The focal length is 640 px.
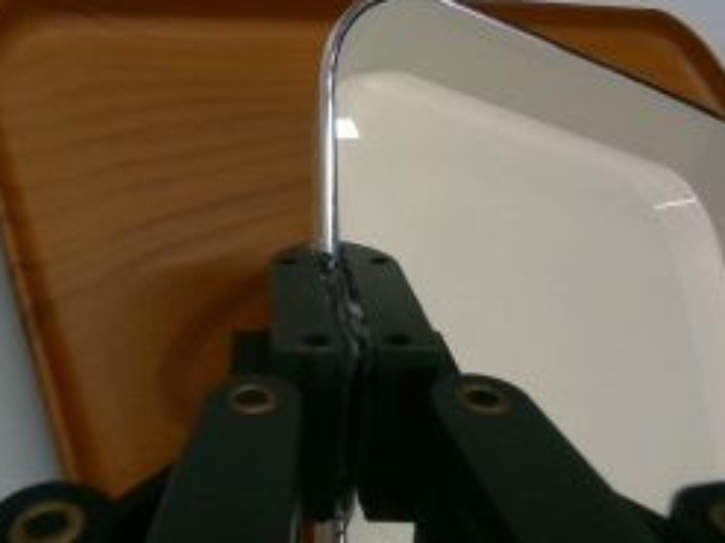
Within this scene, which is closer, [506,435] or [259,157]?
[506,435]

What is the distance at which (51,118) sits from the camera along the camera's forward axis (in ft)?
0.49

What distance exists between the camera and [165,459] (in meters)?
0.14

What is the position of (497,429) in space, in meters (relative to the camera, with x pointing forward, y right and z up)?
(0.067, 0.013, -0.016)

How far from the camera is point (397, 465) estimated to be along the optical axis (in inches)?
3.17

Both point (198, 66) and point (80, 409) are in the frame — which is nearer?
point (80, 409)

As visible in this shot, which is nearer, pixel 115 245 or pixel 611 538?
pixel 611 538

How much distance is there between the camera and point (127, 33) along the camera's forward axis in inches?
6.86

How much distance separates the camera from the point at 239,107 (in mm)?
184

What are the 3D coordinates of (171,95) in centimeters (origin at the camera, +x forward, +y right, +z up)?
(17.2, -5.4, 5.0)

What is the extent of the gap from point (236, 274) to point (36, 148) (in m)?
0.06

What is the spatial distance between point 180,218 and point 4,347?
0.173 ft

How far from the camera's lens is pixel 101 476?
0.13 m

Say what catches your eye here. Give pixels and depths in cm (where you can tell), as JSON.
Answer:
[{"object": "tray", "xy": [124, 165], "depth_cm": 15.5}, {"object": "dish", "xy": [565, 309]}]

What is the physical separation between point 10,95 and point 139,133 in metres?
0.03

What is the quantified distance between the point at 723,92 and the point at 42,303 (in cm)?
35.2

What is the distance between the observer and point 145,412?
13.6cm

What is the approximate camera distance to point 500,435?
0.217 ft
